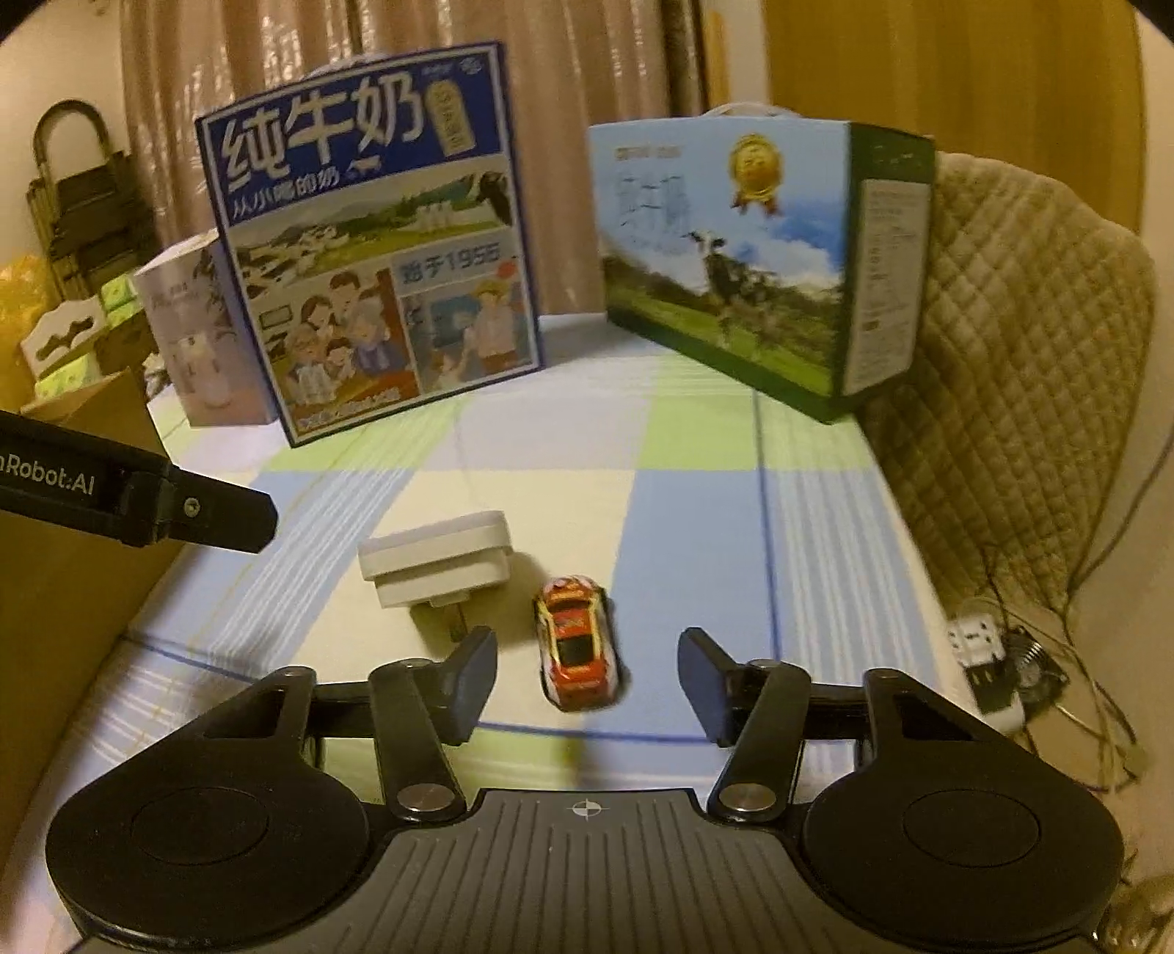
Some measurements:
(1) The cardboard box located at 764,246 or the toy car located at 580,671: which one is farther away from the camera?
Solution: The cardboard box, by depth.
(2) The toy car located at 580,671: how wide? Roughly is fine.
Solution: 29 mm, roughly.
(3) What distance separates the cardboard box located at 764,246 from the toy car located at 580,671? Roughly is fine.
Solution: About 290 mm, straight-line.
